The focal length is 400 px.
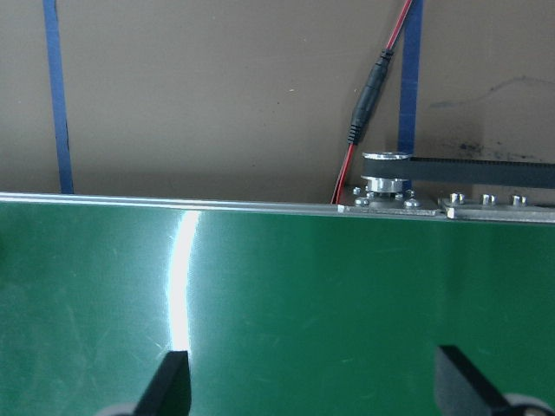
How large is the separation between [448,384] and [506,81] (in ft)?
0.620

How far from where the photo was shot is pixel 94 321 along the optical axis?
242 mm

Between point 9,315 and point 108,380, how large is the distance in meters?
0.075

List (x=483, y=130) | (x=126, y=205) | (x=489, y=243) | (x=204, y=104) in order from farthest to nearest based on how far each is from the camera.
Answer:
(x=204, y=104), (x=483, y=130), (x=126, y=205), (x=489, y=243)

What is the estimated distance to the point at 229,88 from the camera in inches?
10.51

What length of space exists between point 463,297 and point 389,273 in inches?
1.50

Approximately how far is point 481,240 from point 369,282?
0.057 metres

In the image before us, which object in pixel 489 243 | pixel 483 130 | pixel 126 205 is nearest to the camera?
pixel 489 243

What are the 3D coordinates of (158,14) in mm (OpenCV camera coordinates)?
(-81, -128, 265)

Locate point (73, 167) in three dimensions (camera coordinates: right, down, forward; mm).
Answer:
(-154, -30, 297)

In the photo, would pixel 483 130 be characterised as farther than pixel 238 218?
Yes

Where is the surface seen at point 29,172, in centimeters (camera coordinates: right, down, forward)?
(-19.1, -2.6, 30.3)

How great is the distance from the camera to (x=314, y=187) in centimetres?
27.1

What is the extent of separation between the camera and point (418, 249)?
0.652ft

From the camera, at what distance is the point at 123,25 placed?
27.0 centimetres

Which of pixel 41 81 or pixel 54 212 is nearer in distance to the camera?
pixel 54 212

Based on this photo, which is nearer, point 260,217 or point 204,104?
point 260,217

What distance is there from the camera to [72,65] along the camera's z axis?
0.281 metres

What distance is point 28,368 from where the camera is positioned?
25.7cm

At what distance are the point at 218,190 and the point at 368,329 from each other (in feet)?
0.451

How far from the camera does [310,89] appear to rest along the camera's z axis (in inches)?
10.18

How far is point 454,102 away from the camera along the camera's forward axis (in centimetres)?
24.7

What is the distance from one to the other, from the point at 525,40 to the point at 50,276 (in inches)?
12.38
